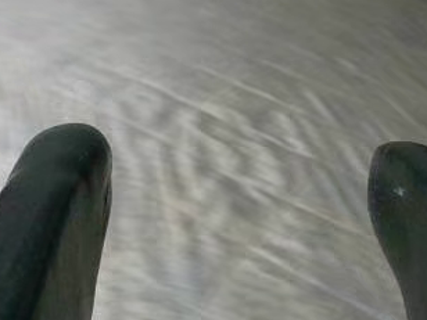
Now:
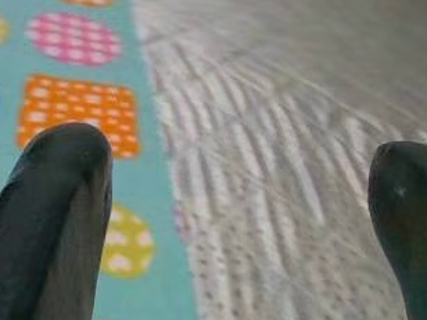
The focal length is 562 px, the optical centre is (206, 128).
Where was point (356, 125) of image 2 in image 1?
[191, 118]
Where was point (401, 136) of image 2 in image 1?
[247, 121]
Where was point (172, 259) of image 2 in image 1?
out of view
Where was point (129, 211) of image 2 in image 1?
out of view
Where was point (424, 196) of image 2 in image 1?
on the gripper
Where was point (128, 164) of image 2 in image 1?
out of view
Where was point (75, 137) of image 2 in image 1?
on the gripper
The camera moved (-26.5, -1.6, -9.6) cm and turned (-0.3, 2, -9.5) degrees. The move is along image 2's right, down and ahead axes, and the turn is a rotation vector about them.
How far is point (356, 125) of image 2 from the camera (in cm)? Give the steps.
Same point in image 1: (191, 118)
Lens distortion: small
Without the rotation = (191, 118) rotated by (0.3, -2, 9.5) degrees = (174, 111)
Shift in x = 174 - 356 = -182 px
Pixels from centre = 174 - 206 = -32 px
Depth = (focal length · move right - pixels from centre · move ahead) / shift = (562 · (-26.5) - (-32) · (-9.6)) / (-182) = (-14893 - 307.2) / (-182) = -15200.2 / (-182) = 83.5 cm
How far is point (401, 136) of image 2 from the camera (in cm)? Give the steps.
Same point in image 1: (247, 121)
Lens distortion: small
Without the rotation = (247, 121) rotated by (0.3, -2, 9.5) degrees = (228, 123)
Shift in x = 228 - 401 = -173 px
Pixels from centre = 228 - 206 = 22 px
Depth = (focal length · move right - pixels from centre · move ahead) / shift = (562 · (-26.5) - 22 · (-9.6)) / (-173) = (-14893 - (-211.2)) / (-173) = -14681.8 / (-173) = 84.9 cm
